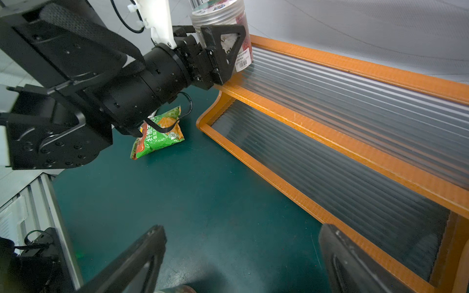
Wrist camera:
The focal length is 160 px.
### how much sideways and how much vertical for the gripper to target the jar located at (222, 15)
left: 27 mm, up: 133 mm

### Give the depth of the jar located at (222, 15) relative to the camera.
229 mm

